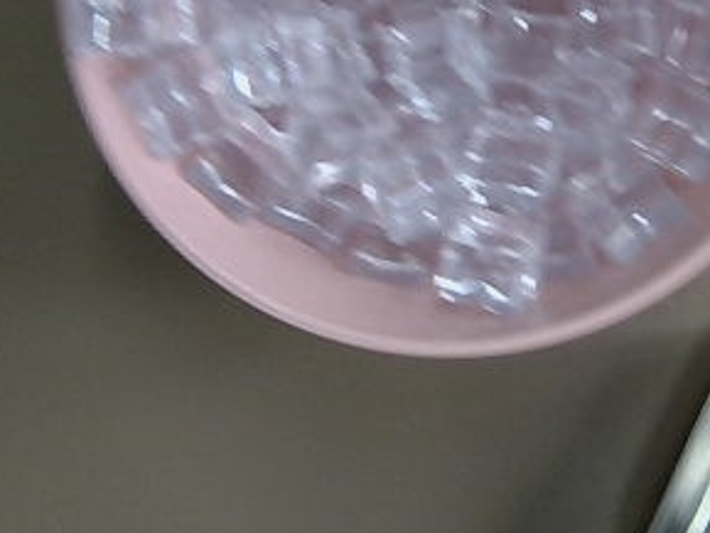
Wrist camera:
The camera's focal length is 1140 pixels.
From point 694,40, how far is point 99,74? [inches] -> 6.6 inches
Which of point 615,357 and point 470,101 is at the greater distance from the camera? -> point 615,357
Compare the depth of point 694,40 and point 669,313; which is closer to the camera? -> point 694,40
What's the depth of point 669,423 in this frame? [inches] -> 15.0 inches
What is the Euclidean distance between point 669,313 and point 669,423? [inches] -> 1.5 inches
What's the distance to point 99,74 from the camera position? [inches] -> 11.7 inches
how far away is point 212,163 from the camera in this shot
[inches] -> 12.4 inches
